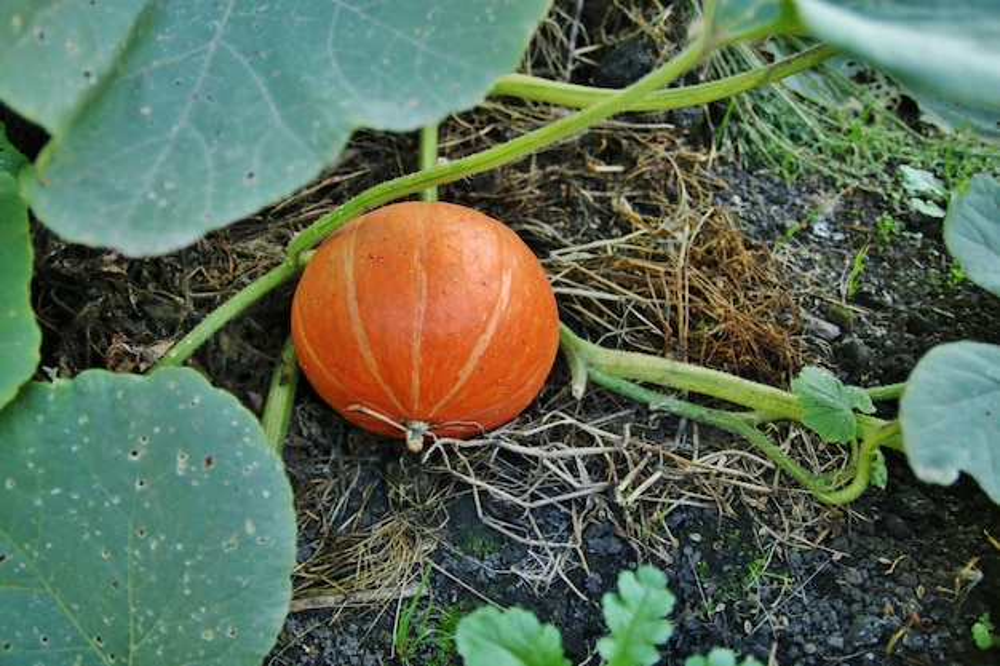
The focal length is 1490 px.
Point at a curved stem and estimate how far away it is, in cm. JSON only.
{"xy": [662, 96], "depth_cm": 112.5}
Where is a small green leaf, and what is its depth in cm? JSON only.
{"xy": [829, 404], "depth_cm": 110.5}
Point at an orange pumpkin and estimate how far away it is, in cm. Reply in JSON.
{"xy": [424, 323], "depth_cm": 109.7}
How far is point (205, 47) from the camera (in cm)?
99.7
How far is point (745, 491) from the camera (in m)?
1.169
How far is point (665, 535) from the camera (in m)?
1.142
